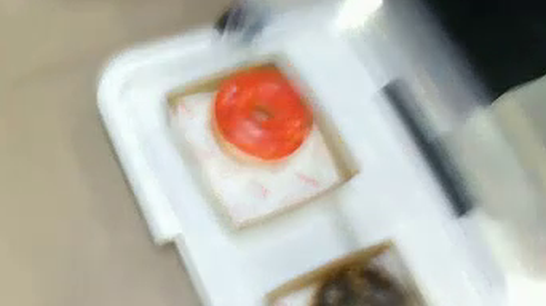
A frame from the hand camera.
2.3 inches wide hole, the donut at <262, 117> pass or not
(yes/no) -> No.
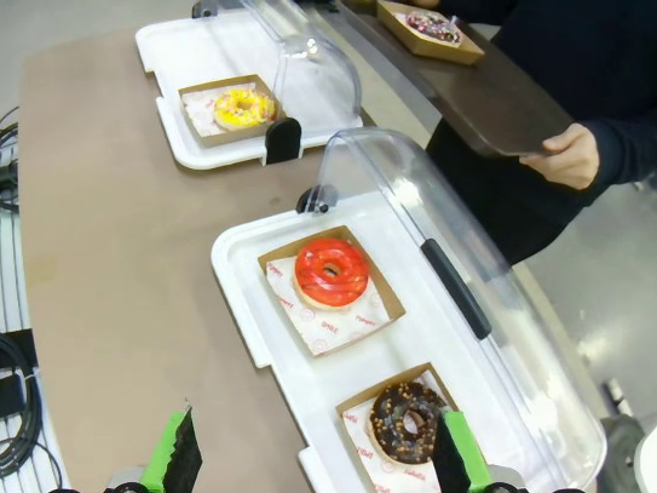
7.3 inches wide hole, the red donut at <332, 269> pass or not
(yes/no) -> Yes.
